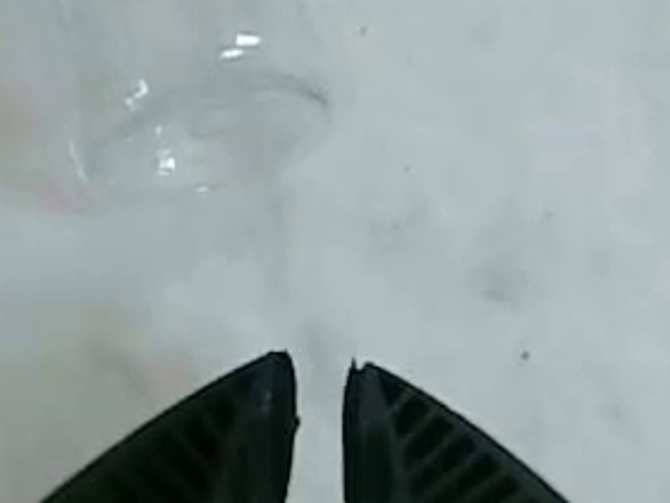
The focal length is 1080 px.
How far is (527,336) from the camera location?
17.1cm

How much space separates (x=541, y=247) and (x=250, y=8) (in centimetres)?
6.4

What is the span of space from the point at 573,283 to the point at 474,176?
0.95 inches

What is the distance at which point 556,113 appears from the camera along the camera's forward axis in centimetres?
18.7

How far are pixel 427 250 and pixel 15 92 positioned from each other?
0.232 ft

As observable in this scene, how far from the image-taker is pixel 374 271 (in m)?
0.172

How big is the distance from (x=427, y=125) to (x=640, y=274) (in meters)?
0.043

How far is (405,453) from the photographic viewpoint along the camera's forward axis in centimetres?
12.1

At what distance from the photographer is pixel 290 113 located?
7.10 inches

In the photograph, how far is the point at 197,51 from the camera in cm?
18.0

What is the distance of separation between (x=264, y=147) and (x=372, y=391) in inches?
2.28

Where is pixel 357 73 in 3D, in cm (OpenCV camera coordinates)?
(0.4, -3.0, 18.5)

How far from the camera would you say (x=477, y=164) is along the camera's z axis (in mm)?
181

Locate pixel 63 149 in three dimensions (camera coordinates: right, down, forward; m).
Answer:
(-0.043, -0.016, 0.174)

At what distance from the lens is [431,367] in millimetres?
168

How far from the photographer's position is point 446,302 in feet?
0.563

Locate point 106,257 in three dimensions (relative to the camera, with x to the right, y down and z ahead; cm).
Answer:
(-3.5, 0.1, 16.8)

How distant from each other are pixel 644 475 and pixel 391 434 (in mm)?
60
